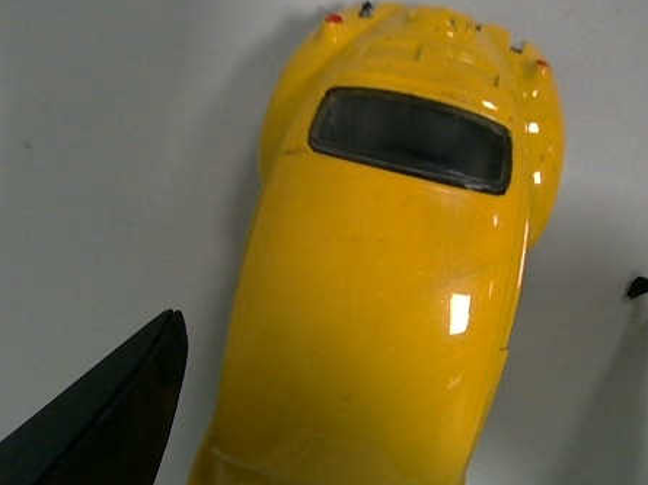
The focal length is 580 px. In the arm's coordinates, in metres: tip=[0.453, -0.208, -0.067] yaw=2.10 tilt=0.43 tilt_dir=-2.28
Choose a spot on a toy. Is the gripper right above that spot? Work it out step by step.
Toy: pixel (396, 286)
Where the gripper would land: (410, 314)
Offset right in the image ~ -0.001 m
Offset up in the image ~ 0.014 m
Image right, in the arm's axes = (cos(yaw), sin(yaw)) = (cos(2.10), sin(2.10)) = (-0.505, 0.863)
Image up, in the arm's axes = (-sin(yaw), cos(yaw)) = (-0.863, -0.505)
Move = offset right * image right + offset up * image up = -0.001 * (-0.505, 0.863) + 0.014 * (-0.863, -0.505) = (-0.012, -0.008) m
Target = tip + move = (0.453, -0.208) + (-0.012, -0.008) = (0.441, -0.216) m
Length of the move = sqrt((-0.012)**2 + (-0.008)**2) = 0.014 m
Lined up (within 0.02 m)? 0.014 < 0.02, so yes
